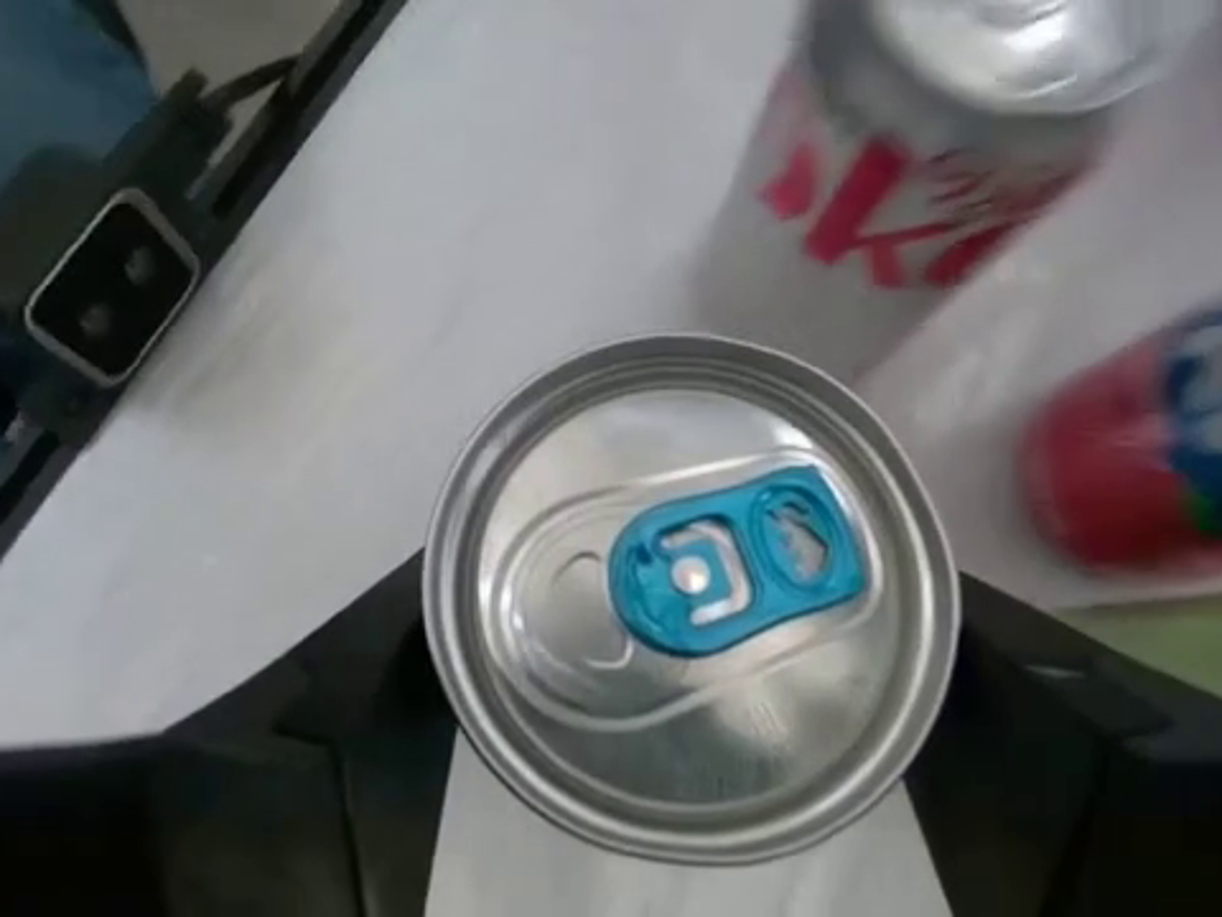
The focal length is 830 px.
**Counting the silver can at (x=693, y=615) and the red can at (x=1213, y=457), how many lie further left in the image than the red can at (x=1213, y=457): one or none?**
one

**If you extend the line from the red can at (x=1213, y=457) through the silver can at (x=693, y=615) beyond the silver can at (x=693, y=615), does it keep heading right or left horizontally?**
left

**If the gripper traveled in a straight line from the camera to each object, which trip would be shorter, the red can at (x=1213, y=457) or the silver can at (x=693, y=615)?**
the silver can

